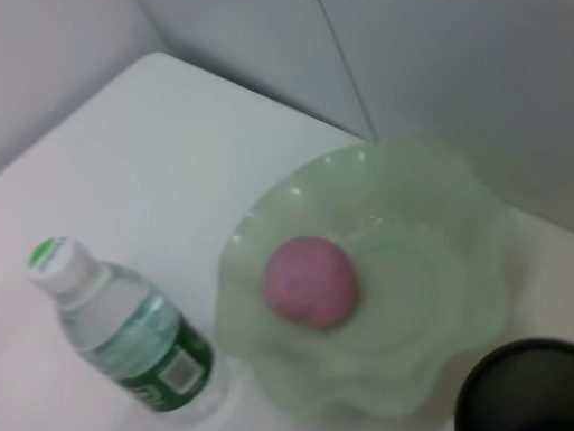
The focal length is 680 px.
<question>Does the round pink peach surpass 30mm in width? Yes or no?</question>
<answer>Yes.</answer>
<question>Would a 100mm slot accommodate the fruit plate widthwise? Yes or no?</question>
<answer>No.</answer>
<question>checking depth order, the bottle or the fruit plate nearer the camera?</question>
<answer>bottle</answer>
